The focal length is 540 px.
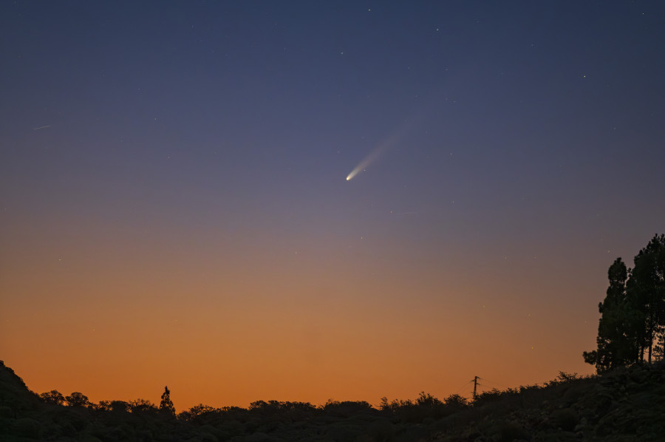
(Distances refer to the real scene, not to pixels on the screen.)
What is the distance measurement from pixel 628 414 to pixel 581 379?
459 inches

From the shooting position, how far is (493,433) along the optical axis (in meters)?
21.0

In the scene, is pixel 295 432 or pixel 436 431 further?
pixel 295 432

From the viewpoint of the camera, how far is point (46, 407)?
3136cm

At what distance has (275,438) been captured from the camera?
3341 cm

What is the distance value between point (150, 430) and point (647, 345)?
1348 inches

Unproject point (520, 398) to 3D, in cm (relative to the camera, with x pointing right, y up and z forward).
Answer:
(1057, -994, 3047)

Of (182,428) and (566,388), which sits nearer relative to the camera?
(566,388)

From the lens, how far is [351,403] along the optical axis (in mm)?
46094

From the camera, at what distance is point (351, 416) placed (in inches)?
1615

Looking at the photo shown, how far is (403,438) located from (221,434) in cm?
1209

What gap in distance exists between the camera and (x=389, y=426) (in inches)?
1265

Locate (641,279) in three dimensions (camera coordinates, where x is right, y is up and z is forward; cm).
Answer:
(2231, -419, 3912)

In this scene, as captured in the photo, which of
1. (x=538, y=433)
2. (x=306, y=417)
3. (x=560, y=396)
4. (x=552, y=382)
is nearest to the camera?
(x=538, y=433)

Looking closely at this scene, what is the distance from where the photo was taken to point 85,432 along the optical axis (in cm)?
2870

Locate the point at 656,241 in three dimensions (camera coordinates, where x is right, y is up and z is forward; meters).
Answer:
(24.05, -1.51, 40.25)

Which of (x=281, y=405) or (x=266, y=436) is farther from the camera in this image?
(x=281, y=405)

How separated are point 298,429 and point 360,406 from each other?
33.4 ft

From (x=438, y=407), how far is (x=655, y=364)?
53.2 ft

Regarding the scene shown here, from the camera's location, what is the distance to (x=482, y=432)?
2225 cm

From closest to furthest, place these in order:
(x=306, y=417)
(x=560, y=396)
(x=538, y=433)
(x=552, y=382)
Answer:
(x=538, y=433) → (x=560, y=396) → (x=552, y=382) → (x=306, y=417)

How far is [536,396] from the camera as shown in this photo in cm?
2866

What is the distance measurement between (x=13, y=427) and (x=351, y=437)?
59.7 ft
